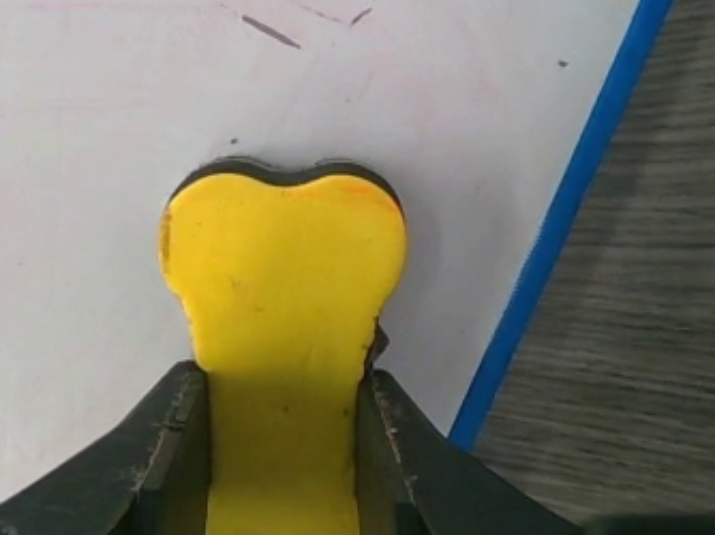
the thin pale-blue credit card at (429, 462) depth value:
not visible
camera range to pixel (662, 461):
6.6 inches
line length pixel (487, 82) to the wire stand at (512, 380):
not in the image
